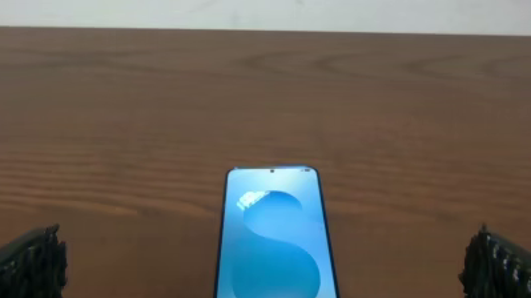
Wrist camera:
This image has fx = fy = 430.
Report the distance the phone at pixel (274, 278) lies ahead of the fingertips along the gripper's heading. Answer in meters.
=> 0.120
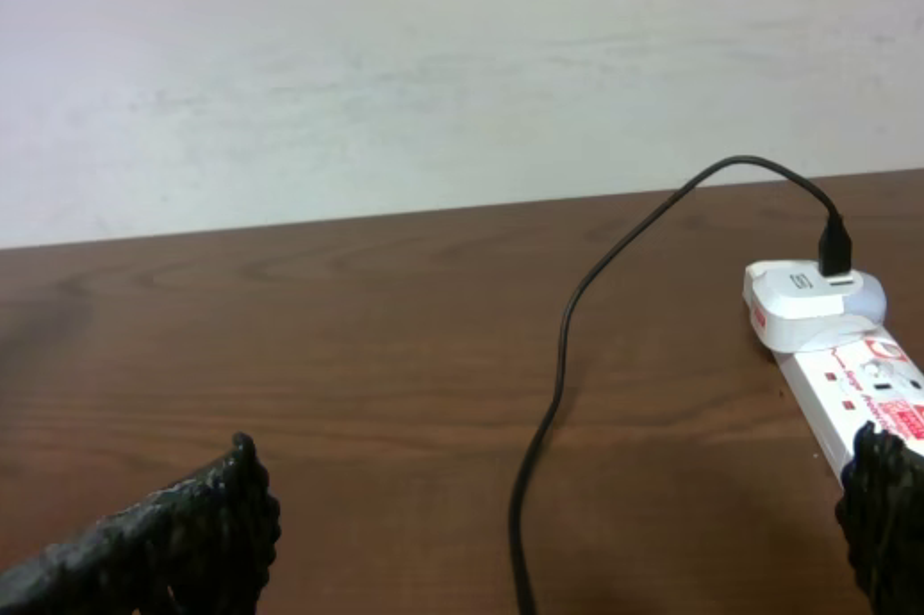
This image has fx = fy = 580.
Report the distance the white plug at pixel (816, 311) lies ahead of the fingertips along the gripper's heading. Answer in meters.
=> 0.214
